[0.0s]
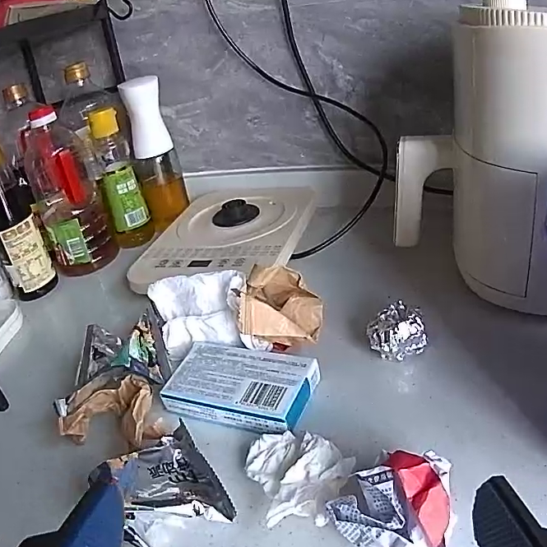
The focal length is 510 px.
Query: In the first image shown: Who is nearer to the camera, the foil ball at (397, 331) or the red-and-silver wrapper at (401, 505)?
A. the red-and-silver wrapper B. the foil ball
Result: A.
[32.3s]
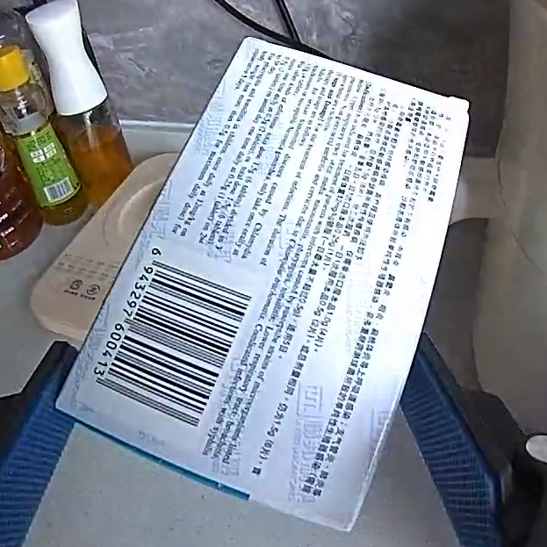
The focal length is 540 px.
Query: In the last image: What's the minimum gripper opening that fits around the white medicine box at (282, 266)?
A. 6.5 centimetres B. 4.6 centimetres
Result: A.
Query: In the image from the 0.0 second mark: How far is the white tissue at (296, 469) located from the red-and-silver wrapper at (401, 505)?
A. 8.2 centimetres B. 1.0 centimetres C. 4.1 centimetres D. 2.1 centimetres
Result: A.
